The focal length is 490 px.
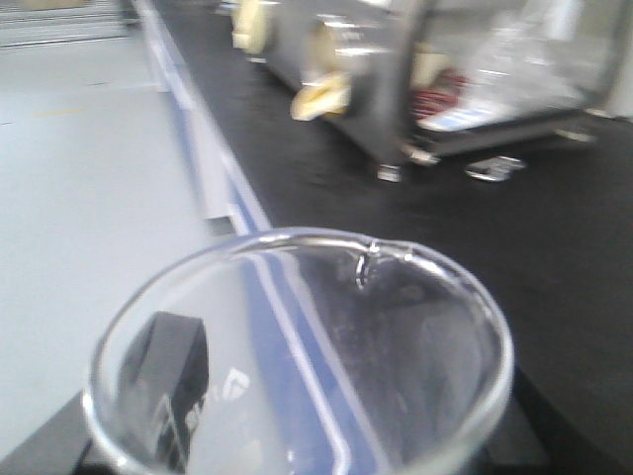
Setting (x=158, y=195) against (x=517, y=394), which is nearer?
(x=517, y=394)

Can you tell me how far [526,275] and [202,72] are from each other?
2.944 feet

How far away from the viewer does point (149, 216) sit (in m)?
2.020

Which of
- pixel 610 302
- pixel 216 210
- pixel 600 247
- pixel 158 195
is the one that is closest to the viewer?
pixel 610 302

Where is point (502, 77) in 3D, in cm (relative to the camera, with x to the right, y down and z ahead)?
(29.1, -22.3, 76.2)

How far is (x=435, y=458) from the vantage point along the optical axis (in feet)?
0.243

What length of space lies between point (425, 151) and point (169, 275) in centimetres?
65.0

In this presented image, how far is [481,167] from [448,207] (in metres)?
0.123

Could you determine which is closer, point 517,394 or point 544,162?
point 517,394

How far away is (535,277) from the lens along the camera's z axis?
52.8cm

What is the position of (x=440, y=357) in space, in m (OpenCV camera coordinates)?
(0.027, 0.030, 0.106)

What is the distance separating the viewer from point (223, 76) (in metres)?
1.127

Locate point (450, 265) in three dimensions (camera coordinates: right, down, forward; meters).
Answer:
(0.032, 0.011, 0.115)

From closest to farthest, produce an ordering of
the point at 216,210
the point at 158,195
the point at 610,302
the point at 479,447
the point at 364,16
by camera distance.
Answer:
the point at 479,447 → the point at 610,302 → the point at 364,16 → the point at 216,210 → the point at 158,195

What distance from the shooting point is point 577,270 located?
536 mm

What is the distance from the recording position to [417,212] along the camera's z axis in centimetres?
63.5

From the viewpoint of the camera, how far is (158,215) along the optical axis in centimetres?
202.9

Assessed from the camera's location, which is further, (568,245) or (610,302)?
(568,245)

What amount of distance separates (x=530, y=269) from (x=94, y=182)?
2107 mm

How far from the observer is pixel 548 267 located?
0.541m

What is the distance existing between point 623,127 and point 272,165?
1.966 feet

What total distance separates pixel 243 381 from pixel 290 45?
0.904 metres

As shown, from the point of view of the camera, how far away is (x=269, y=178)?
746mm
